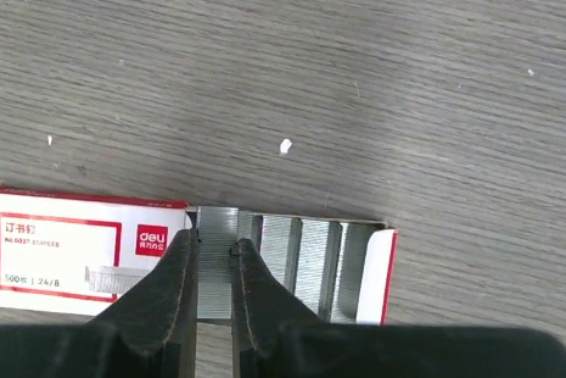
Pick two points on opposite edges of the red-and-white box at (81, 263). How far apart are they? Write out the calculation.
Physical size: about 3.9 cm
Edges: (77, 312), (87, 196)
Size in the image = sqrt((87 - 77)^2 + (312 - 196)^2) = 116 px
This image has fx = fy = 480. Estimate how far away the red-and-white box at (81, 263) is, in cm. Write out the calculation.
Distance = focal length * physical size / size in the image = 480 * 3.9 / 116 = 16.1 cm
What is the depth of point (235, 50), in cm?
15.6
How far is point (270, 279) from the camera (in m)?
0.106
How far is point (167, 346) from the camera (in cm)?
6.6
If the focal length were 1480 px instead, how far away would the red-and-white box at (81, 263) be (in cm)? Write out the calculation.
Distance = focal length * physical size / size in the image = 1480 * 3.9 / 116 = 49.8 cm
